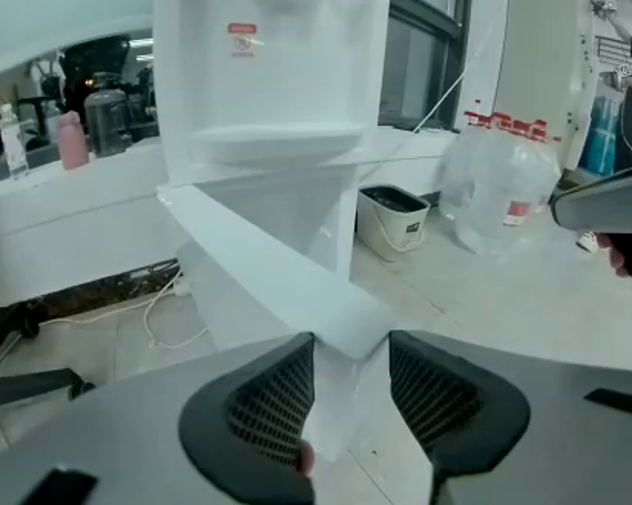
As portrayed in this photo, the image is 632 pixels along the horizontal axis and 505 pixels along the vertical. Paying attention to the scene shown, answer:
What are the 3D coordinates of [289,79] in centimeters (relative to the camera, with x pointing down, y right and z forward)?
(-22.1, -4.0, 25.1)

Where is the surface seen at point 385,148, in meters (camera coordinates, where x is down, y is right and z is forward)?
(-0.381, 0.252, 0.765)

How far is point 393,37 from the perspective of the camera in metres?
0.894

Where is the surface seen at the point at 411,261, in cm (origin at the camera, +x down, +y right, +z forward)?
(3.7, 32.6, 75.1)

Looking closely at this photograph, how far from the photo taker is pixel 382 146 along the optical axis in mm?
755

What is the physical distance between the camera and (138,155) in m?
0.443

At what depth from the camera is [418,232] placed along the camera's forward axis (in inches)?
27.85

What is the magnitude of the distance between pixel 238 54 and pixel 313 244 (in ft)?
1.348

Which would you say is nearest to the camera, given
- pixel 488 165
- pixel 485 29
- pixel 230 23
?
pixel 230 23

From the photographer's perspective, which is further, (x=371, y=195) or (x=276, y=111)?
(x=371, y=195)

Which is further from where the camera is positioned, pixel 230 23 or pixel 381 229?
pixel 381 229

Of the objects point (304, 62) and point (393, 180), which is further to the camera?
point (393, 180)

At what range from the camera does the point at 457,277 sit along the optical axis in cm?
68.1

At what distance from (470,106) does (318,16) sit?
1.367 meters

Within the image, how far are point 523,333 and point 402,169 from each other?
725 millimetres

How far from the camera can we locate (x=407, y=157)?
0.836 meters

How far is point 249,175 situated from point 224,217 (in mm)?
111

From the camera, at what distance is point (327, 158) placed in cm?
30.8

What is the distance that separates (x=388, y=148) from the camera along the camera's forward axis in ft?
2.527

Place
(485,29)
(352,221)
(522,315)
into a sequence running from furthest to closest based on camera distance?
1. (485,29)
2. (522,315)
3. (352,221)

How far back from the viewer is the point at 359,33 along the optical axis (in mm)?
234

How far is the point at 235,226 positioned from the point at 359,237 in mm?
712

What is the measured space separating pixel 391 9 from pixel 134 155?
49.49 inches
